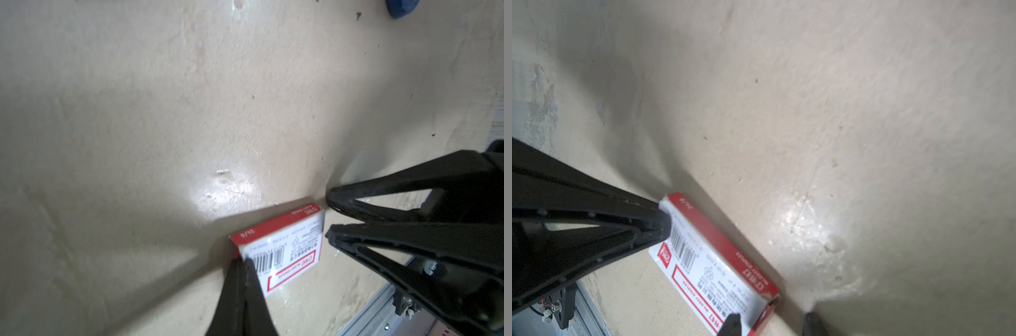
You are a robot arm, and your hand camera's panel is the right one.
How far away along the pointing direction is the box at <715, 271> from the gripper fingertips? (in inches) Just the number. 0.9
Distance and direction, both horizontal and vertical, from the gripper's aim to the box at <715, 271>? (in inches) left by 1.0 / up by 0.3
